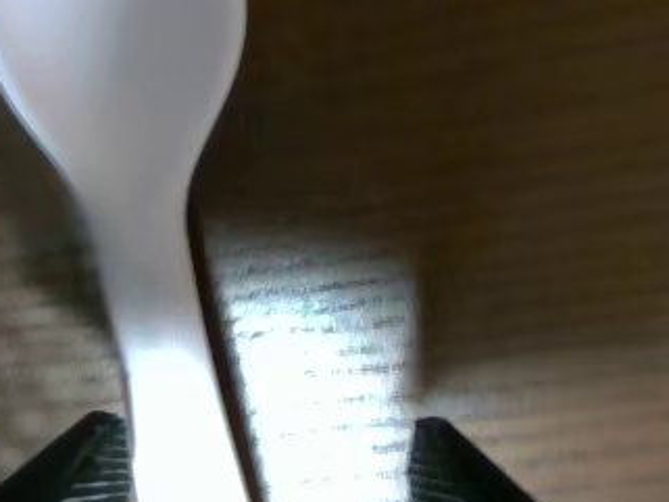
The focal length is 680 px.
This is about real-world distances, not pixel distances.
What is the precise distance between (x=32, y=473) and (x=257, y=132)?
5.1cm

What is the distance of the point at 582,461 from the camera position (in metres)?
0.113

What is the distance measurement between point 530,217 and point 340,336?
0.106ft

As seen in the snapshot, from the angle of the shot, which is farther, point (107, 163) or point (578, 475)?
point (578, 475)

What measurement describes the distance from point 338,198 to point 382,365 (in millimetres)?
28

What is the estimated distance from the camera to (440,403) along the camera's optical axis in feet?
0.356

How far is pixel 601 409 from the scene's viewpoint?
0.109 meters

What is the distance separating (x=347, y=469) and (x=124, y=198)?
58 mm

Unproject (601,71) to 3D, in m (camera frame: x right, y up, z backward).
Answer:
(0.034, 0.023, -0.089)

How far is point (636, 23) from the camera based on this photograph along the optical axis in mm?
87

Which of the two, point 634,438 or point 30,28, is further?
point 634,438

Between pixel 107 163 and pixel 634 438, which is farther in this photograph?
pixel 634 438

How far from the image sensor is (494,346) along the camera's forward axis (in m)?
0.105

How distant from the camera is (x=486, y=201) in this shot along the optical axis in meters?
0.096

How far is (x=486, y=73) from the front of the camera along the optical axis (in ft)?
0.291

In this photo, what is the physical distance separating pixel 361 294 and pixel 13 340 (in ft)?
0.181

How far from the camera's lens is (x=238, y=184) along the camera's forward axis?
94mm

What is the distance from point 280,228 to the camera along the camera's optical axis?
9.7cm

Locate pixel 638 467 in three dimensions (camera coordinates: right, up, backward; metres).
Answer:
(0.048, -0.034, -0.114)

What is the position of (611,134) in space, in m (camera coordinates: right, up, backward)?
(0.036, 0.015, -0.092)
